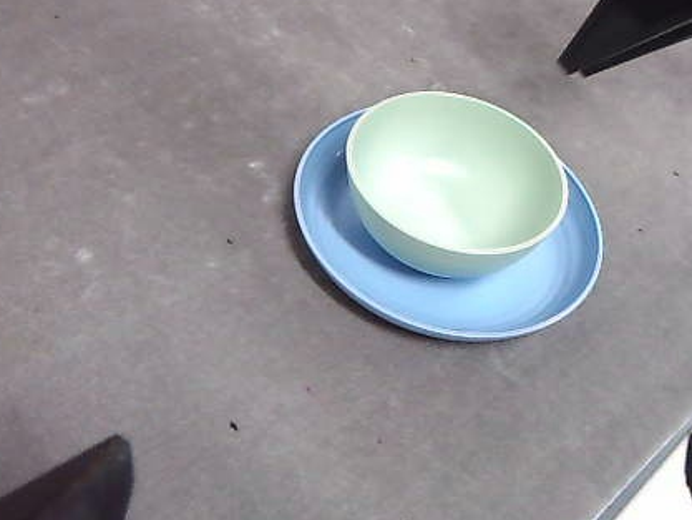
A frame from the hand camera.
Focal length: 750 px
1. Compare the depth of pixel x=490, y=19 and pixel x=221, y=53; which is closer to the camera? Reply in plain English.
Pixel x=221, y=53, I think.
2. Work out how far pixel x=43, y=103 is from the camera's viewpoint. Reply in plain English.
I'd estimate 51.2 cm.
3. Checking: how far is pixel x=399, y=419 from my camera right now? Reply in plain English.
It's 40.0 cm away.
4. depth from camera for pixel x=63, y=30
Reply in plain English.
Somewhere near 56.3 cm.
5. Pixel x=490, y=19 from pixel x=483, y=258, distance? Reply in plain English.
That's roughly 32.7 cm.
6. is pixel x=226, y=39 nearer to camera compared to pixel x=483, y=258
True or false?
False
7. How far is pixel x=399, y=419 to pixel x=63, y=30? Reply in plain English.
approx 37.5 cm
